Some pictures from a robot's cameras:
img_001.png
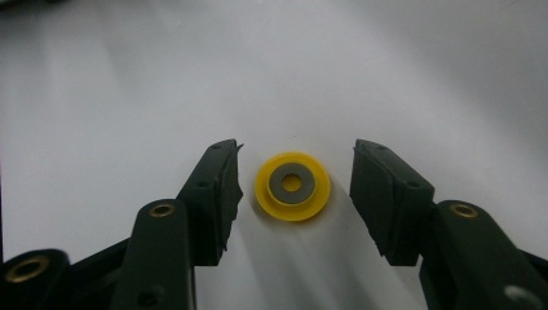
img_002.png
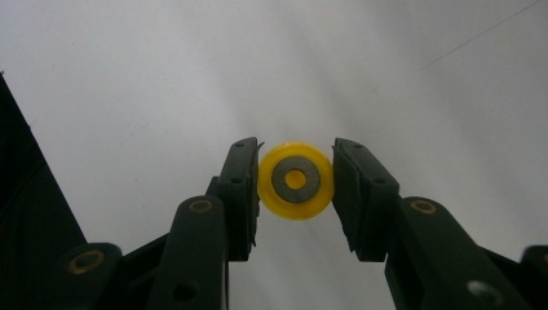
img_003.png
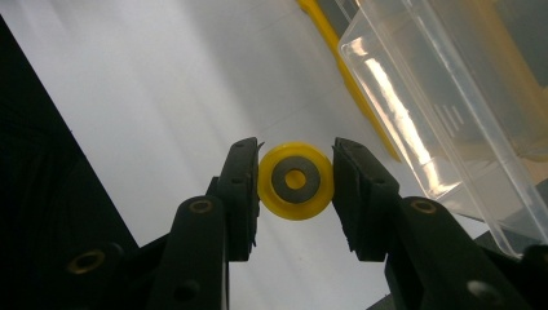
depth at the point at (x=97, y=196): 415 millimeters
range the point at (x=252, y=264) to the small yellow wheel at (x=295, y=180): 310 millimeters
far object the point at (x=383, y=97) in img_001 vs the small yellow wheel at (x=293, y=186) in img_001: the point at (x=383, y=97) in img_001
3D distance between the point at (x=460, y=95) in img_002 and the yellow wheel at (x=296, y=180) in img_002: 127 millimeters
